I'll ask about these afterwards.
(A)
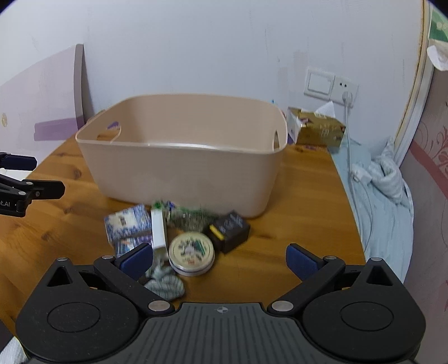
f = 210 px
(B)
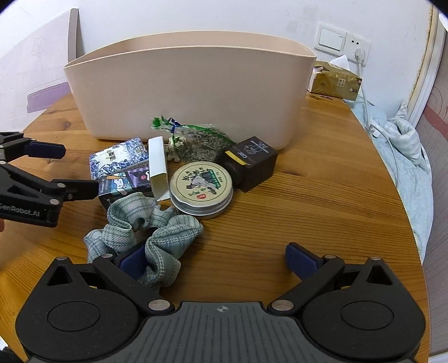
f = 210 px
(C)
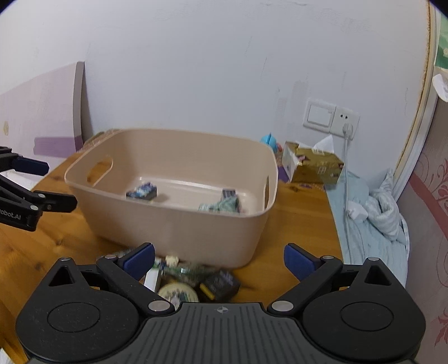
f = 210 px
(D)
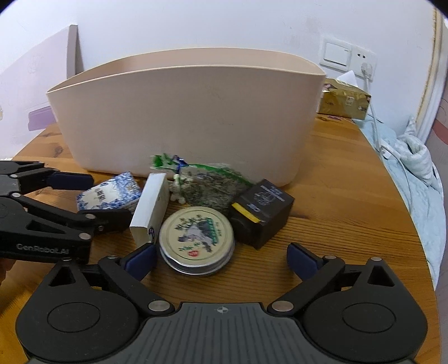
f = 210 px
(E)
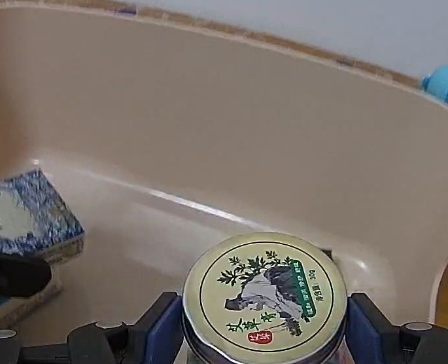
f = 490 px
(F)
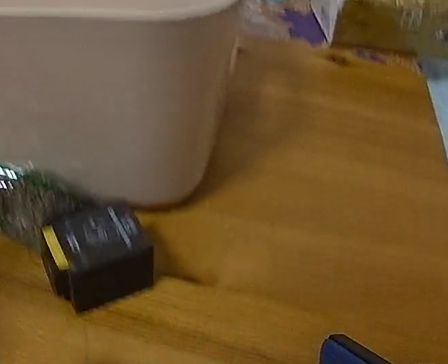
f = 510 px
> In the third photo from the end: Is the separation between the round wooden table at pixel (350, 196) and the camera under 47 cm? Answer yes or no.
yes
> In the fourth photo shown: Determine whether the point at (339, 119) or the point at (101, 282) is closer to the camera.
point at (101, 282)
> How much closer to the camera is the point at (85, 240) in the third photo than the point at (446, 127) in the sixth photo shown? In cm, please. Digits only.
16.8
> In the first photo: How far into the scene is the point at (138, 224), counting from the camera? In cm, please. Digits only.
25.7
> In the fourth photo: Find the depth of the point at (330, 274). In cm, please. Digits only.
7.4
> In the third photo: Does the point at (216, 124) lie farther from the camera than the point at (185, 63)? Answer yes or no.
yes
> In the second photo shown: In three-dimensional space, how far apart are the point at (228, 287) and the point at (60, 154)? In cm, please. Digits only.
24.2
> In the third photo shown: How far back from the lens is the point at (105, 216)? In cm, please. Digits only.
24.8
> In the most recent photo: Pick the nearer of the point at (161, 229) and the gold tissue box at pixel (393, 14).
point at (161, 229)
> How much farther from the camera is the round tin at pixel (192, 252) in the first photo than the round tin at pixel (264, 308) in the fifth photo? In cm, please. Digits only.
10.0
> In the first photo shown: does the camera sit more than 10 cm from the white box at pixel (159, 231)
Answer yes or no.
yes
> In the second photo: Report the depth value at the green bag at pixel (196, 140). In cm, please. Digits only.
18.1
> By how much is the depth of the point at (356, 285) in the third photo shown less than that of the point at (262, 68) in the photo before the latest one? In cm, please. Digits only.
18.0
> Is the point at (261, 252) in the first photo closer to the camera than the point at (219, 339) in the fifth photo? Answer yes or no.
no
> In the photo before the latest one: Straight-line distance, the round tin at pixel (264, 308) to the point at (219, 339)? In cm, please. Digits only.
1.6
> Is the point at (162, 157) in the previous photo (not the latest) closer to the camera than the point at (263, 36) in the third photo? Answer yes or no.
yes
